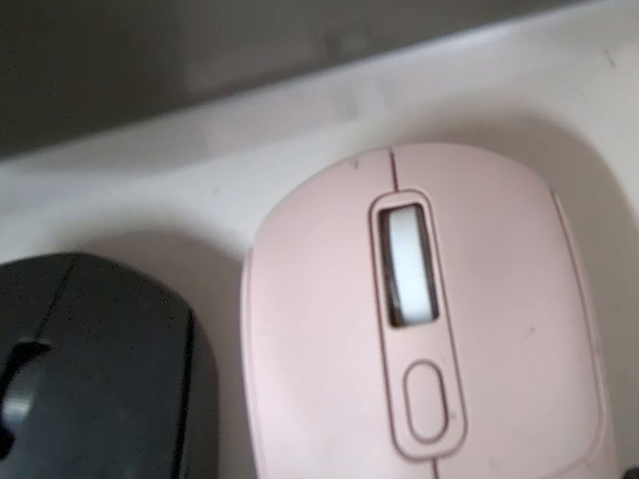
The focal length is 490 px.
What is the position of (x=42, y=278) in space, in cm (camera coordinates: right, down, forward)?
(-4.6, 0.6, 10.4)

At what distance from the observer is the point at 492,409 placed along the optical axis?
0.069 metres

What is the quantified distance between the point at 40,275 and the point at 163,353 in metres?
0.026

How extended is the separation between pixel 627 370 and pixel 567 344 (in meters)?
0.032

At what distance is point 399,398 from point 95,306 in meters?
0.058

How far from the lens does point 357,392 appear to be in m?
0.074

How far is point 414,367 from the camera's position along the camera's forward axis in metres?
0.072

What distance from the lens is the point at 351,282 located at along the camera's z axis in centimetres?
7.7

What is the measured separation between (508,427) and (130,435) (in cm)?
6.2

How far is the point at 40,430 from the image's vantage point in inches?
3.73

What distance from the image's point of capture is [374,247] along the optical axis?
0.250 feet

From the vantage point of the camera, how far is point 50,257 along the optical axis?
0.106 m

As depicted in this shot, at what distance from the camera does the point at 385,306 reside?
2.92 inches

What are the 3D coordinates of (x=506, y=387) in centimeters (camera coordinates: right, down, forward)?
(2.8, 2.1, 7.0)

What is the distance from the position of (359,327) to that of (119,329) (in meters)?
0.046

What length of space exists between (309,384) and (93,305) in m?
0.045

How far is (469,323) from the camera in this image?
0.234ft

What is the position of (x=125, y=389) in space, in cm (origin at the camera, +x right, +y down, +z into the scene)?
(-3.1, 2.3, 9.5)
